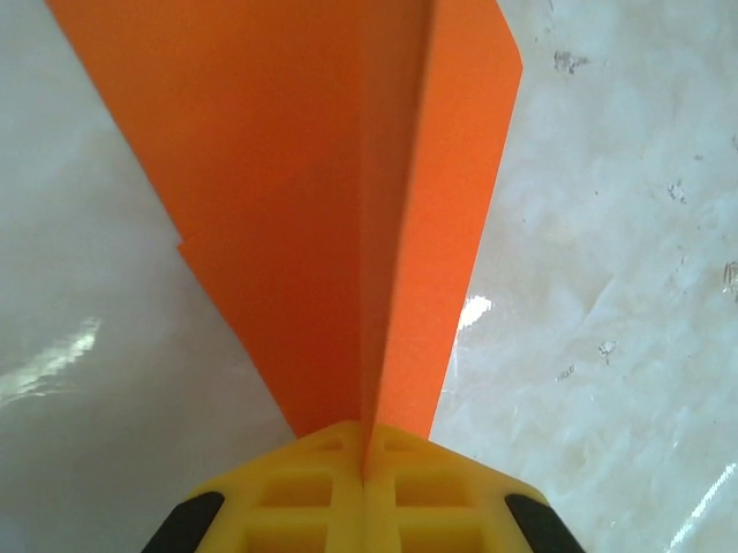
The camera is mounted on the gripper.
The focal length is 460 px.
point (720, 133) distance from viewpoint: 14.8 centimetres
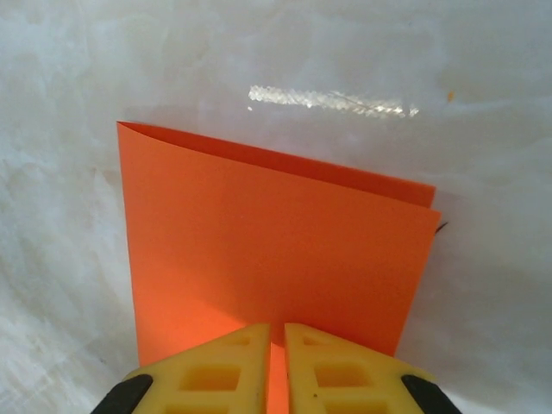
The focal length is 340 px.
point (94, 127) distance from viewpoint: 11.7 centimetres
